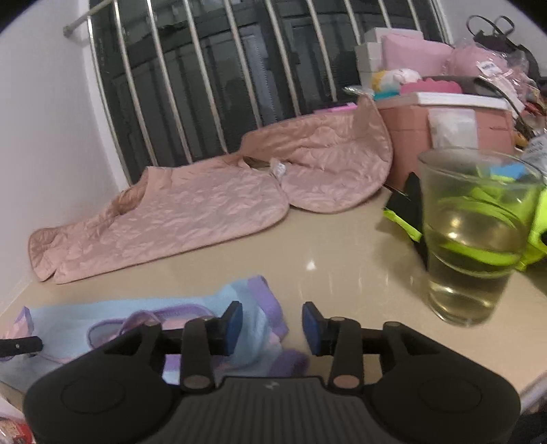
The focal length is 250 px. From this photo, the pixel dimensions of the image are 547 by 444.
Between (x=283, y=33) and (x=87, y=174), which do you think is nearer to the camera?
(x=283, y=33)

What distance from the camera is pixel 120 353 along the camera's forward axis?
0.226 feet

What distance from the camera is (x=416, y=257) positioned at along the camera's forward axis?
0.718 feet

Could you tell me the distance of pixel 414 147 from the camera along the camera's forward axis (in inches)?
11.34

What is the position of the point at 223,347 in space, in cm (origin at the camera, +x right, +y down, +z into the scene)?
(-1.8, 3.6, 8.6)

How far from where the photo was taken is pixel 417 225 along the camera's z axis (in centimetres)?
22.6

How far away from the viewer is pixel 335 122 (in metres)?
0.512

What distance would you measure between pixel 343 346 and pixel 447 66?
684 mm

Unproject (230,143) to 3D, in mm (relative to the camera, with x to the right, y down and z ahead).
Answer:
(-152, -360, 825)

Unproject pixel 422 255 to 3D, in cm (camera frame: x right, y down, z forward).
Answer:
(14.1, 0.8, 21.4)

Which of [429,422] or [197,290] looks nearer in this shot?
[429,422]

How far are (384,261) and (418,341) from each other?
168mm

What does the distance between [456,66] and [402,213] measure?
1.576 ft

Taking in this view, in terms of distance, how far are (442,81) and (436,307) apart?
321 mm

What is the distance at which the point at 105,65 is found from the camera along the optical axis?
64.6 centimetres

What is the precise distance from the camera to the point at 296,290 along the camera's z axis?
0.744 feet

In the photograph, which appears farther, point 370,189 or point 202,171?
point 202,171

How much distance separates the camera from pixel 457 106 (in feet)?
0.749

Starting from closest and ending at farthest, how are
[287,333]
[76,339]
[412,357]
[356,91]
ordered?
[412,357] → [287,333] → [76,339] → [356,91]

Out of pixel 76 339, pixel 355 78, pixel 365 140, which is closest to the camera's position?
pixel 76 339

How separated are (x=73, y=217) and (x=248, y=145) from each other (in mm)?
641

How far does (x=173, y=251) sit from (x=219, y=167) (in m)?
0.526

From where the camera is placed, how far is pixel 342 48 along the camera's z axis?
25.09 inches
